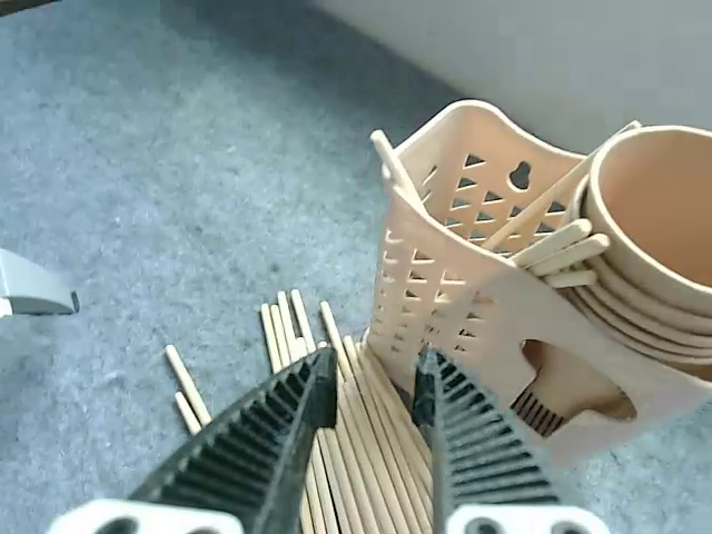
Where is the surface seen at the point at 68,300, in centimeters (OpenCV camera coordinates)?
(-16.4, 1.8, 27.4)

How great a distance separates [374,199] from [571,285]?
10.21 inches

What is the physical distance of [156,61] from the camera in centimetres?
49.1

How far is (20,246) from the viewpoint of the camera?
354 mm

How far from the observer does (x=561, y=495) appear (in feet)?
0.262

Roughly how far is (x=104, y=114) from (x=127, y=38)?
121mm

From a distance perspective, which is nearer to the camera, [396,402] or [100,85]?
[396,402]

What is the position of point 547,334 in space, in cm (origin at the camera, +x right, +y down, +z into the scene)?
(6.8, 2.5, 19.1)

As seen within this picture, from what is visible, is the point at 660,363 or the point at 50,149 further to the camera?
the point at 50,149

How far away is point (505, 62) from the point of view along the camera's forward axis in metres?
0.457

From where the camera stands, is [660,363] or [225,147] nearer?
[660,363]

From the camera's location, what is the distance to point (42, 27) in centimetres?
51.0

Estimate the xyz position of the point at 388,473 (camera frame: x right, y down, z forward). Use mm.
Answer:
(11, 115, 280)

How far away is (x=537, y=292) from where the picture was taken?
17.8cm

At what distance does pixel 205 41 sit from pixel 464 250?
1.468 ft

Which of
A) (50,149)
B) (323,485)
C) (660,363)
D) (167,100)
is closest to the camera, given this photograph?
(660,363)

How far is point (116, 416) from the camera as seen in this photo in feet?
0.957

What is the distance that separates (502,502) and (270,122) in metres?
0.425

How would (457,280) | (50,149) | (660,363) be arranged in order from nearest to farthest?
(660,363), (457,280), (50,149)

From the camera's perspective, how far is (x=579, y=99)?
42.7 cm

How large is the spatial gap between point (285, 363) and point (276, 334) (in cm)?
2.2

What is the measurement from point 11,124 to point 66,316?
0.212m

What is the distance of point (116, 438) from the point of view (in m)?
0.285
